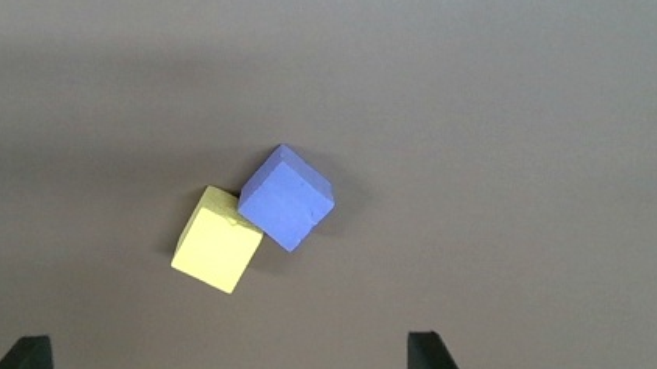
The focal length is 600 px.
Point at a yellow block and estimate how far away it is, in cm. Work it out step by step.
Location: (217, 245)
Endpoints: (200, 279), (238, 204)
Span in the image = sqrt((238 - 200)**2 + (279 - 204)**2) = 84 px
Real span ~ 7.2 cm
Depth = focal length * real span / span in the image = 600 * 7.2 / 84 = 51.4 cm
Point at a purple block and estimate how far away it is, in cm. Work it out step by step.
Location: (287, 198)
Endpoints: (255, 172), (317, 225)
Span in the image = sqrt((317 - 255)**2 + (225 - 172)**2) = 82 px
Real span ~ 6.9 cm
Depth = focal length * real span / span in the image = 600 * 6.9 / 82 = 50.5 cm
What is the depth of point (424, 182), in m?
0.558
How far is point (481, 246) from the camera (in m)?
0.571
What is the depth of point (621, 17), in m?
0.519
